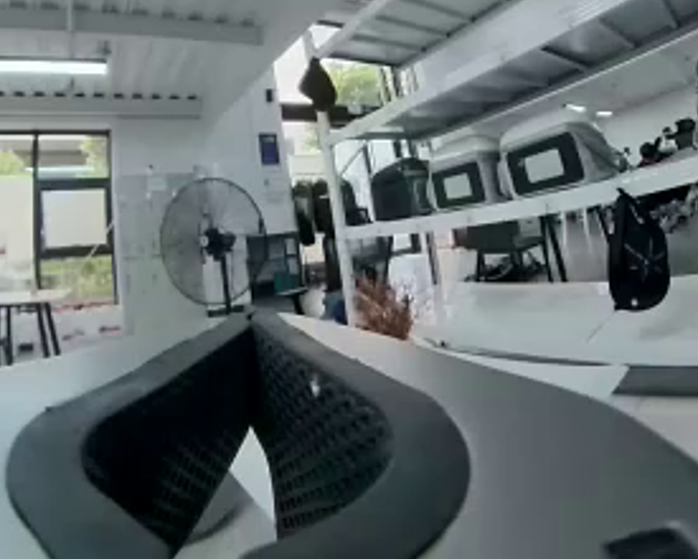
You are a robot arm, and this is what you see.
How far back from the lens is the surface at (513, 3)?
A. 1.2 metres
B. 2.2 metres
A. 1.2 metres
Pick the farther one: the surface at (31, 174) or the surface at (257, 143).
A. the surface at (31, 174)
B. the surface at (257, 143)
B. the surface at (257, 143)
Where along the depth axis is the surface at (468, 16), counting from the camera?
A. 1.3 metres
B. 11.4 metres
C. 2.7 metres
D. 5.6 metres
A. 1.3 metres
